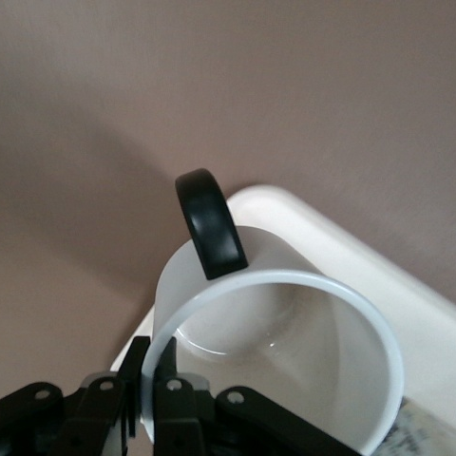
is the black handle thinner than 3.1 cm across
(Y/N) -> Y
So how long's the black handle in cm? A rough figure will do. Use a full sentence. -> In the real world, the longest dimension of the black handle is about 4 cm.
